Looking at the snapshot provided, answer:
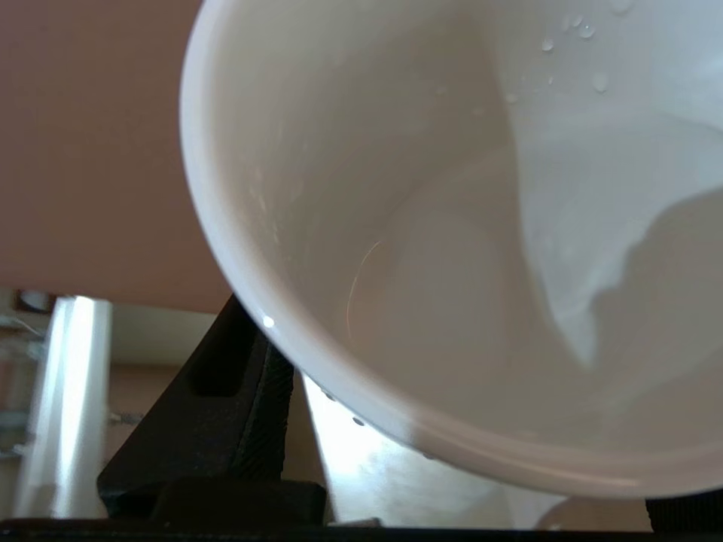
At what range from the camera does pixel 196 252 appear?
1.318 ft

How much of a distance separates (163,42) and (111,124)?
0.202 feet

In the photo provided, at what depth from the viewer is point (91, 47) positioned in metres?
0.27

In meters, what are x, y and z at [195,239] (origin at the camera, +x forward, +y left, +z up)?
(0.393, 0.127, 0.024)

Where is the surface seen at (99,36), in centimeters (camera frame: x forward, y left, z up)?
(27.1, 13.6, 12.3)

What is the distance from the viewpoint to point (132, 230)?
36.9 centimetres

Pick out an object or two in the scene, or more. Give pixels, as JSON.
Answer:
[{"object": "cup", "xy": [530, 225]}]

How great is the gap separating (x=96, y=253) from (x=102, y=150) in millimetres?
89

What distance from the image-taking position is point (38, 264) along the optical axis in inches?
14.46

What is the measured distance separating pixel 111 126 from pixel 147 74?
0.137 feet

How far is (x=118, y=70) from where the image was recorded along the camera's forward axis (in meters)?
0.29

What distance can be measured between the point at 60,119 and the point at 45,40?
1.77 inches

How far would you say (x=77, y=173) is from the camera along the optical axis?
1.067 feet

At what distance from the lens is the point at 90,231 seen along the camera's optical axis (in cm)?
36.0

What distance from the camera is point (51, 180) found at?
1.063ft
